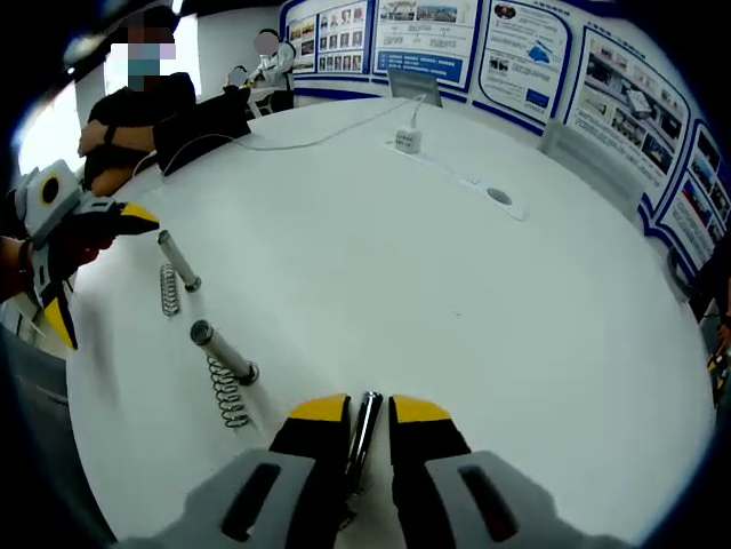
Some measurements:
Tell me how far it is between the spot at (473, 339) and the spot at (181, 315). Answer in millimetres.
About 223 millimetres.
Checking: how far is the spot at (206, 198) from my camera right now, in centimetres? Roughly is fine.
About 25 centimetres.
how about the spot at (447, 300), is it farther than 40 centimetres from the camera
No.
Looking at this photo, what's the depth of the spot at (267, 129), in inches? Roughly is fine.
About 17 inches.
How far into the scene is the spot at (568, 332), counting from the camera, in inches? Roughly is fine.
About 6 inches.
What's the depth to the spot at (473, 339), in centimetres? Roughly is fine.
About 15 centimetres.
